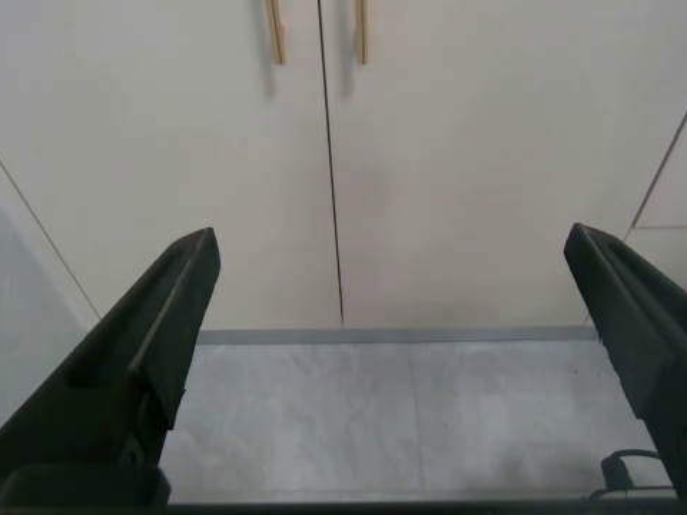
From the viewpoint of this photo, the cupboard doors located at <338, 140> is 55.0 cm away.
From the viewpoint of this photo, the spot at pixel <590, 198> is 60.6 cm away.
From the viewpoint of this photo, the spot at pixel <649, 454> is 70.6 cm away.
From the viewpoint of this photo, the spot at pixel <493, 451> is 73.3 cm away.
